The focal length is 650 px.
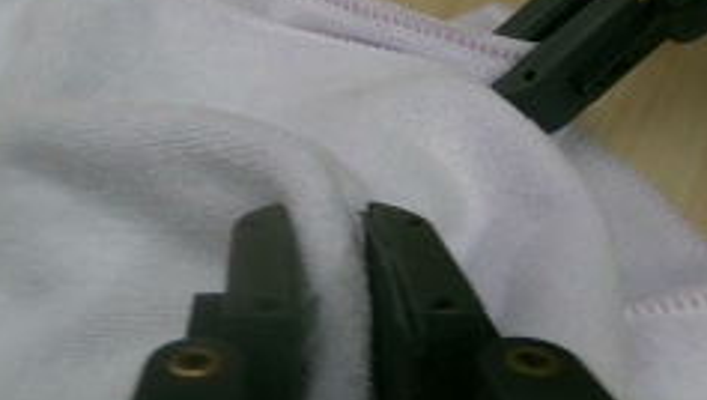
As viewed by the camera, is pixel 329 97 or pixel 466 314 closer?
pixel 466 314

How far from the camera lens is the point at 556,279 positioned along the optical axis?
12.9 centimetres

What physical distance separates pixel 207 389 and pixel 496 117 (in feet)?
0.336

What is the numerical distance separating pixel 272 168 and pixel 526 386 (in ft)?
0.203

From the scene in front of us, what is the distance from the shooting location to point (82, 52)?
0.525 feet

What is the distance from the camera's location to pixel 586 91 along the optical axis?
18.0 centimetres

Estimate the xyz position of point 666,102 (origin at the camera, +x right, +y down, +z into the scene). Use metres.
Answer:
(0.108, -0.034, 0.244)

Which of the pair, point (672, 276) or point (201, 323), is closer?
point (201, 323)

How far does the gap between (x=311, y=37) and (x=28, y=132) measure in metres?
0.084

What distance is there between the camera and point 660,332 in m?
0.163

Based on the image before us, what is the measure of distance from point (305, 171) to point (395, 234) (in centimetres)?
2.5

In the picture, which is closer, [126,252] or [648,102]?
[126,252]

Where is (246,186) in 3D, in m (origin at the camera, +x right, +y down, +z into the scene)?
(-0.020, -0.002, 0.118)

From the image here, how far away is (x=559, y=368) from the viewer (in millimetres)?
69

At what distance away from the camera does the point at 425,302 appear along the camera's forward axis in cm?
7.7

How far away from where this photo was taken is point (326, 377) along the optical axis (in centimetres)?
8.9

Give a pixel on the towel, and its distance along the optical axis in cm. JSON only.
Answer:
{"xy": [52, 159], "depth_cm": 12.9}

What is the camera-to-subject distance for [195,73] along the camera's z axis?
0.172 meters
